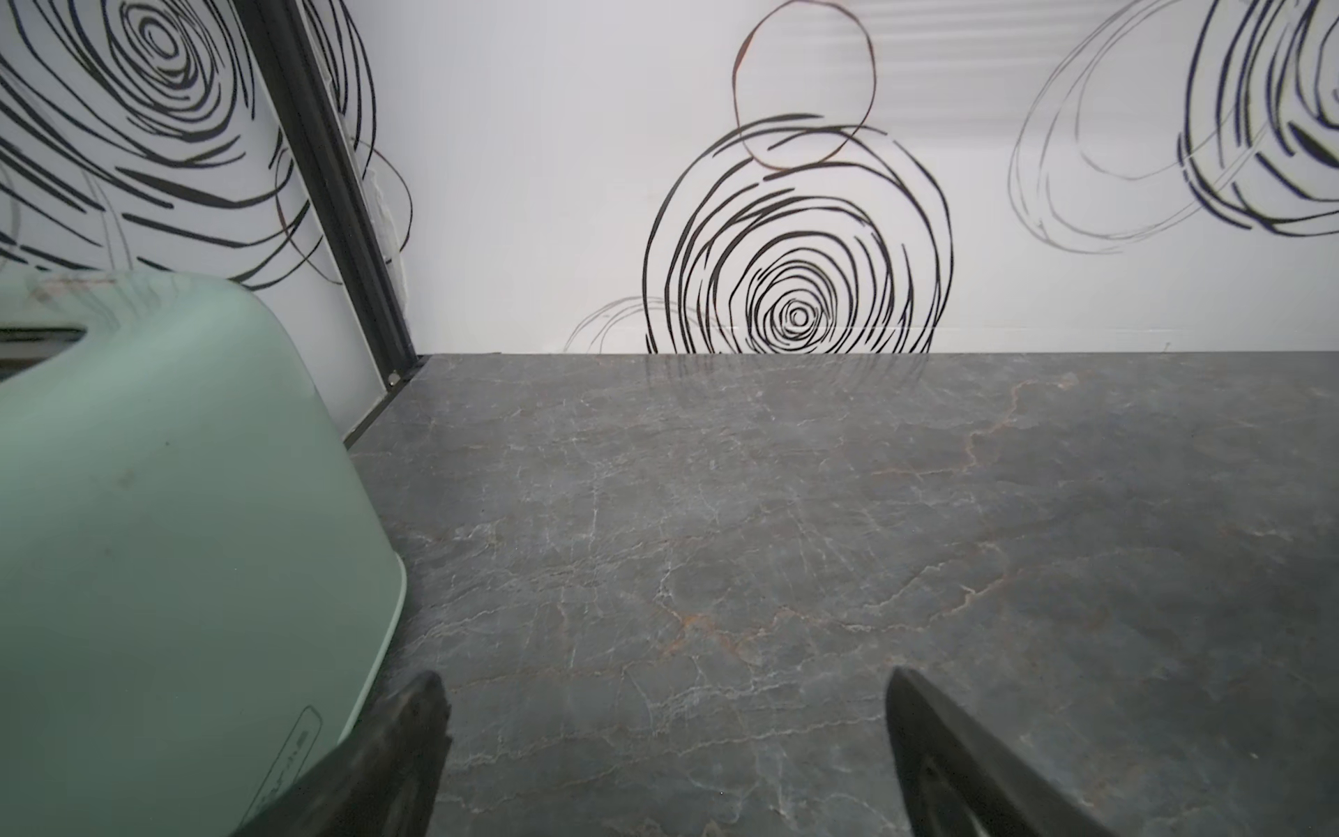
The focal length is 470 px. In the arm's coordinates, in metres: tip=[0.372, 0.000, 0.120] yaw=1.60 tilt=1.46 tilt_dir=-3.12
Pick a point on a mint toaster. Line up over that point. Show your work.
Mint toaster: at (180, 543)
Spot straight below the gripper: below the image
Offset right in the image ≈ -0.130 m
Offset up in the image ≈ 0.038 m
Image right, in the arm's axes = (cos(yaw), sin(yaw)) = (cos(1.60), sin(1.60)) = (-0.029, 1.000)
Image up, in the arm's axes = (-sin(yaw), cos(yaw)) = (-1.000, -0.029)
Move = offset right × image right + offset up × image up = -0.130 × (-0.029, 1.000) + 0.038 × (-1.000, -0.029) = (-0.034, -0.131) m
New position = tip + move = (0.372, 0.000) + (-0.034, -0.131) = (0.338, -0.131) m
Distance to move = √((-0.034)² + (-0.131)²) = 0.135 m
Lined up already (within 0.02 m)? 0.135 ≥ 0.02, so no
